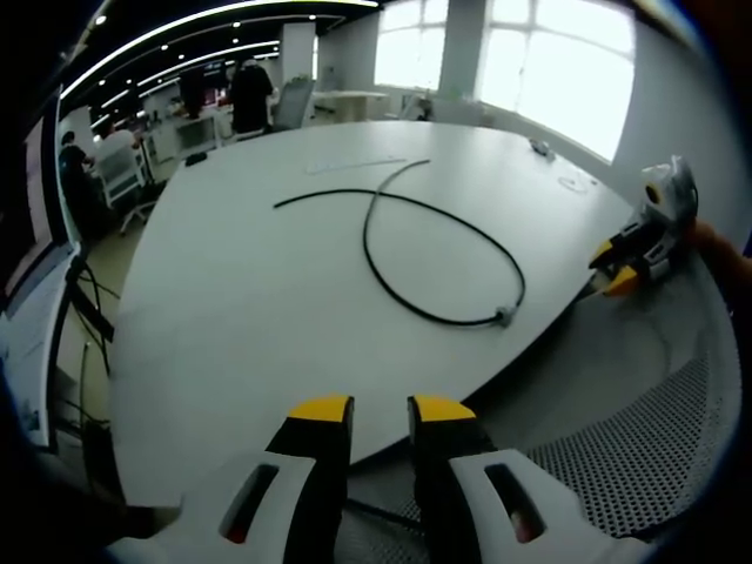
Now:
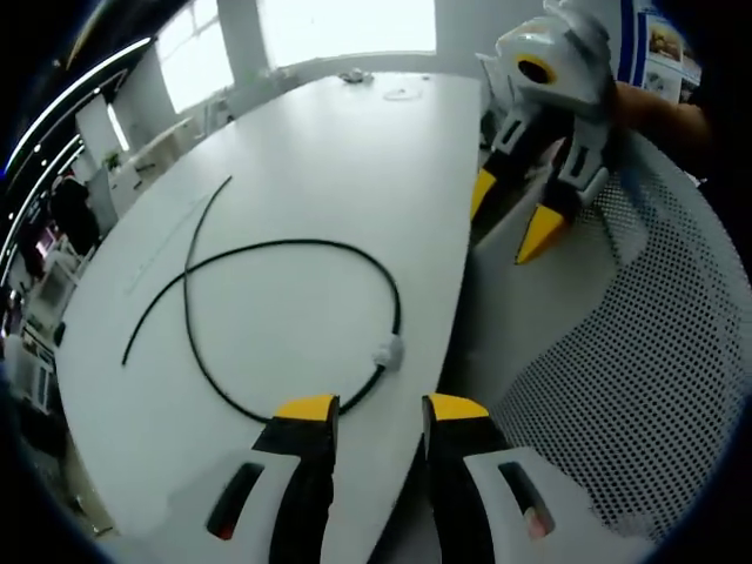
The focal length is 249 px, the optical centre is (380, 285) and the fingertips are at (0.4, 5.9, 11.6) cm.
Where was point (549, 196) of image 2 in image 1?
[634, 263]
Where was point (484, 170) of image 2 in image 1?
[608, 241]
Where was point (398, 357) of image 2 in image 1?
[509, 320]
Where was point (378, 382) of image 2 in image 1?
[492, 324]
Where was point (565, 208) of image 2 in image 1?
[640, 274]
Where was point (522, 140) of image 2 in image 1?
[634, 233]
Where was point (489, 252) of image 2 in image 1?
[588, 301]
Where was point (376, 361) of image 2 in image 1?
[499, 309]
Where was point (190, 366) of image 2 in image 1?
[356, 246]
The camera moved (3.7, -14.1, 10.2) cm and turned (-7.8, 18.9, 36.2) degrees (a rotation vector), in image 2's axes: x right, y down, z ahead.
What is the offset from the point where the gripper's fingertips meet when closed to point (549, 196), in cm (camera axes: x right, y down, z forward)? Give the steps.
In image 1: (634, 263)
Lens distortion: too large to triangulate
Depth ≈ 13.2 cm
Right of the camera ≈ 11.4 cm
Down from the camera ≈ -5.9 cm
Offset = (right, down, depth) − fingertips = (11.4, -5.9, 13.2) − (0.4, 5.9, 11.6) = (11.0, -11.8, 1.6) cm
Would the fingertips close on that exact spot? no
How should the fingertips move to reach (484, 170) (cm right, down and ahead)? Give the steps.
In image 1: (608, 241)
Lens distortion: too large to triangulate
Depth ≈ 17.8 cm
Right of the camera ≈ 8.6 cm
Down from the camera ≈ -9.4 cm
Offset = (right, down, depth) − fingertips = (8.6, -9.4, 17.8) − (0.4, 5.9, 11.6) = (8.2, -15.3, 6.2) cm
Would the fingertips close on that exact spot? no
